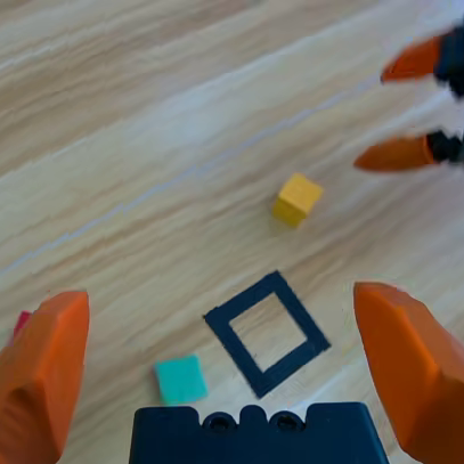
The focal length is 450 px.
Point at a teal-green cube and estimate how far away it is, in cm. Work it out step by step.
Position in the image: (181, 382)
Opposite edges: (160, 385), (202, 375)
Size in the image = sqrt((202 - 160)^2 + (385 - 375)^2) = 43 px
Real size: about 4.0 cm
Depth = focal length * real size / size in the image = 450 * 4.0 / 43 = 41.9 cm
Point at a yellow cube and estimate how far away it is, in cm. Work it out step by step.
Position in the image: (301, 193)
Opposite edges: (282, 220), (309, 180)
Size in the image = sqrt((309 - 282)^2 + (220 - 180)^2) = 48 px
Real size: about 5.3 cm
Depth = focal length * real size / size in the image = 450 * 5.3 / 48 = 49.7 cm
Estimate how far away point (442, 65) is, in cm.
32.5
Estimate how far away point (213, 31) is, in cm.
60.4
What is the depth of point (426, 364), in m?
0.098
